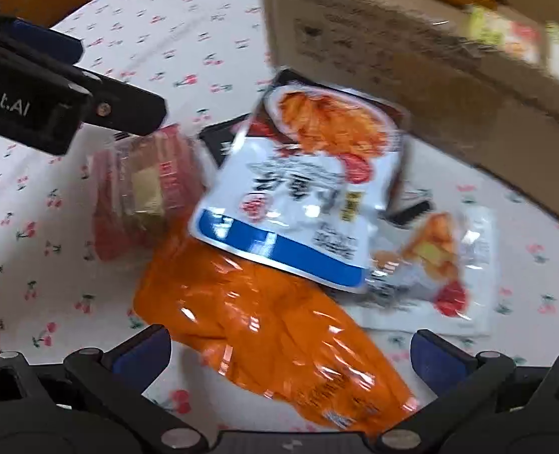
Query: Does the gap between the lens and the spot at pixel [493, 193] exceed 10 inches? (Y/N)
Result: N
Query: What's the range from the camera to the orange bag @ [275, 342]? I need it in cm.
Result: The camera is 14.3 centimetres from the orange bag @ [275, 342].
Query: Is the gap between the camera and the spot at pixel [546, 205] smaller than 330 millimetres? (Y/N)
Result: Y
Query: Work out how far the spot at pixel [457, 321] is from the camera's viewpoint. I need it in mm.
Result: It's 152 millimetres away.
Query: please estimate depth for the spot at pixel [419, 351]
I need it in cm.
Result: Its depth is about 12.4 centimetres.
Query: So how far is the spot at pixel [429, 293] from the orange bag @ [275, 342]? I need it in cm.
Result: Close to 7.0 centimetres.
